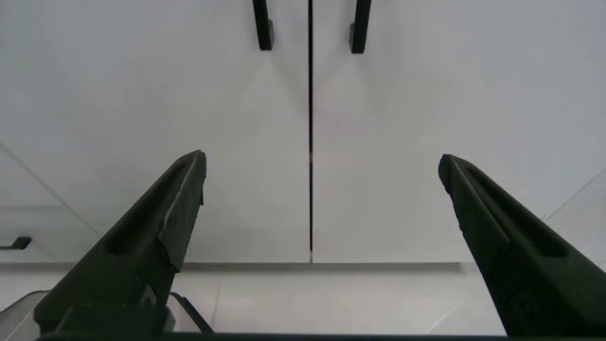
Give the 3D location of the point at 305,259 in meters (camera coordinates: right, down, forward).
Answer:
(0.007, 0.160, 0.567)

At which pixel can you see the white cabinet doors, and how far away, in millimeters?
(312, 133), 341 millimeters

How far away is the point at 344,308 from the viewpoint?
58.5cm

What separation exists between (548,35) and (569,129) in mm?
120

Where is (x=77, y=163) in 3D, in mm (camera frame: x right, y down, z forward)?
(-287, -11, 391)

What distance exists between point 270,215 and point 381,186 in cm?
16.9

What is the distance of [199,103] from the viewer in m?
0.315

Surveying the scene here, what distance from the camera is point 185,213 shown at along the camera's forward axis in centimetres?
10.5

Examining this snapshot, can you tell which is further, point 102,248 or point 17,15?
point 17,15

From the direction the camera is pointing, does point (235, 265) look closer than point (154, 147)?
No

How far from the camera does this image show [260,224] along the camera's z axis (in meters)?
0.485

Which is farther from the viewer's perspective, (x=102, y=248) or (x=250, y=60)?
(x=250, y=60)

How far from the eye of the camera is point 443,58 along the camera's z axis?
272 mm

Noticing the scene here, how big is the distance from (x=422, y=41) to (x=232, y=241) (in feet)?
1.367

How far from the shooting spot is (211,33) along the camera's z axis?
0.852 feet

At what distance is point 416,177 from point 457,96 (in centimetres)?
12.0

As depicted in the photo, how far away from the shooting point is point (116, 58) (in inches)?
10.95

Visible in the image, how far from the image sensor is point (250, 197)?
434 millimetres
